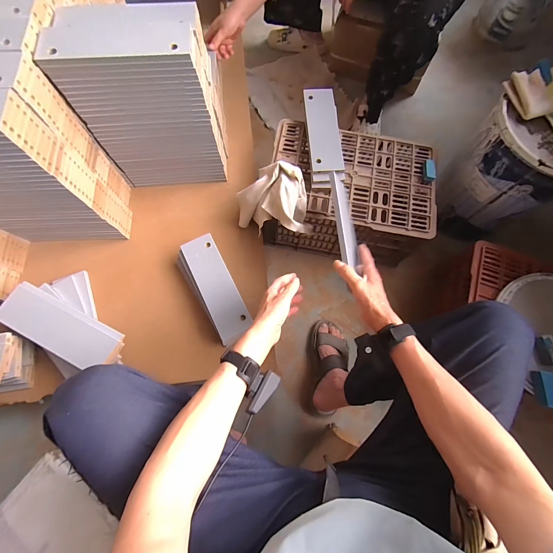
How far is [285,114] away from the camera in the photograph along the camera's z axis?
1036 mm

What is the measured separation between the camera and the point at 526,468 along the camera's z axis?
0.956 feet

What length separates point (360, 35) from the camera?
93.2 centimetres

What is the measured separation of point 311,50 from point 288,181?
80.5 cm

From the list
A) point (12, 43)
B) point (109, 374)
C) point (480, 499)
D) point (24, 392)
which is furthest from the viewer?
point (24, 392)

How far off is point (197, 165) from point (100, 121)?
229 millimetres

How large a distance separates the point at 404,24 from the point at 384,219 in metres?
0.480

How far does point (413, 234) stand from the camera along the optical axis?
0.680 metres

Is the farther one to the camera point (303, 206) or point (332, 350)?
point (332, 350)

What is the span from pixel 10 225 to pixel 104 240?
0.688 ft

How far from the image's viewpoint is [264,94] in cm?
108.8

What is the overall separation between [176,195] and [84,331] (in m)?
0.443

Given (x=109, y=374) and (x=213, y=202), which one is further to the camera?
(x=213, y=202)

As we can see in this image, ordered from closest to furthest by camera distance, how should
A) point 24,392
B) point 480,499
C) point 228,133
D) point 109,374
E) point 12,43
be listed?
point 480,499, point 109,374, point 12,43, point 24,392, point 228,133

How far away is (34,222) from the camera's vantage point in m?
0.746

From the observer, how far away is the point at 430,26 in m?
0.648

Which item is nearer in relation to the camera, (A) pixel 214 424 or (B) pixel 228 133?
(A) pixel 214 424

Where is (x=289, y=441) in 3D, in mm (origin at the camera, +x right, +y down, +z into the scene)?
(40, 453, 758)

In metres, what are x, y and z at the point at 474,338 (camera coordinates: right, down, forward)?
(0.321, 0.100, 0.431)

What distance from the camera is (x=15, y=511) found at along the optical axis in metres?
0.512

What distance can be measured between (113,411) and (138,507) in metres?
0.124

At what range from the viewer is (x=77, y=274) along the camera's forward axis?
728 mm

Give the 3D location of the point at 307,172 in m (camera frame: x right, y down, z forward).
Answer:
(0.085, -0.277, 0.725)
